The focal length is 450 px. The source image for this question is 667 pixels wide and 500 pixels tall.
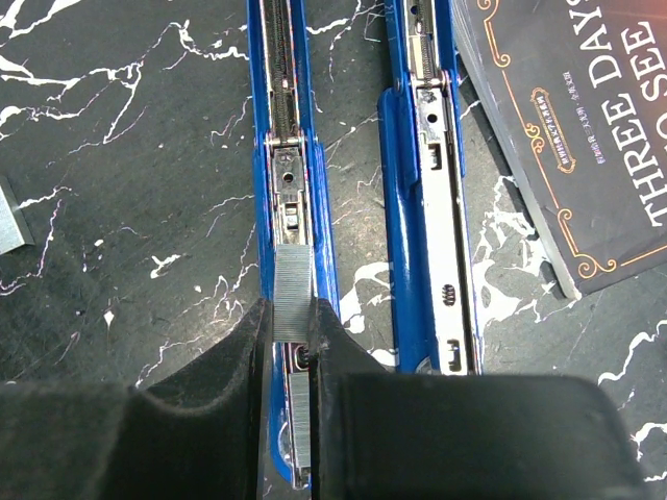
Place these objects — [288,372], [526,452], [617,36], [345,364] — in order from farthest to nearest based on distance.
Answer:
1. [617,36]
2. [288,372]
3. [345,364]
4. [526,452]

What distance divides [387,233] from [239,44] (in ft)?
0.365

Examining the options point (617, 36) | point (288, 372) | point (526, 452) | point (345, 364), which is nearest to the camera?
point (526, 452)

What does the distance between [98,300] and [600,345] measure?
0.229m

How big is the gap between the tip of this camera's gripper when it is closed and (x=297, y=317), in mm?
4

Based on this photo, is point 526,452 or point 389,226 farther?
point 389,226

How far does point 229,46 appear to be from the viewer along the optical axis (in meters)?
0.208

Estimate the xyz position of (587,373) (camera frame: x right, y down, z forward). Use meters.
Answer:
(0.114, 0.056, 0.206)

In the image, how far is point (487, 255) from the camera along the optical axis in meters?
0.207

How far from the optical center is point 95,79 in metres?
0.205

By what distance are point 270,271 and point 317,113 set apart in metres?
0.076

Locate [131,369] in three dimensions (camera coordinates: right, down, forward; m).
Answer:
(-0.091, 0.054, 0.200)

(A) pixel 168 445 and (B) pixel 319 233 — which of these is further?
(B) pixel 319 233

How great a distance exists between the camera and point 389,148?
0.654 ft

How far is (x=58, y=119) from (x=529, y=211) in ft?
0.724

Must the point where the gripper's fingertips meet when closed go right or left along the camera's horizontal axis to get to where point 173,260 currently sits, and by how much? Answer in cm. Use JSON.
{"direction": "left", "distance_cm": 5.9}

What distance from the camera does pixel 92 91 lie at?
0.205 meters

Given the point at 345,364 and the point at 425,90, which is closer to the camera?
the point at 345,364

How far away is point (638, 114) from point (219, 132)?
186 mm

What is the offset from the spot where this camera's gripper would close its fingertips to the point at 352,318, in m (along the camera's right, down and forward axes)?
(0.022, 0.012, 0.055)

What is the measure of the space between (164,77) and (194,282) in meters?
0.096

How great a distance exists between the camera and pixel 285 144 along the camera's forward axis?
0.596 feet

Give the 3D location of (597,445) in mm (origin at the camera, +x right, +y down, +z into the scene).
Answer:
(18, 14, 32)

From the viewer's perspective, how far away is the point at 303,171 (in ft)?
0.596

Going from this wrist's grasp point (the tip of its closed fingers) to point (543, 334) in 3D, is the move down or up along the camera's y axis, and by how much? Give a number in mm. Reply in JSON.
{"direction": "down", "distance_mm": 19}

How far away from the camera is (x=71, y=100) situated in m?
0.204

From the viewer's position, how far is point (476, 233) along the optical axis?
8.17 inches
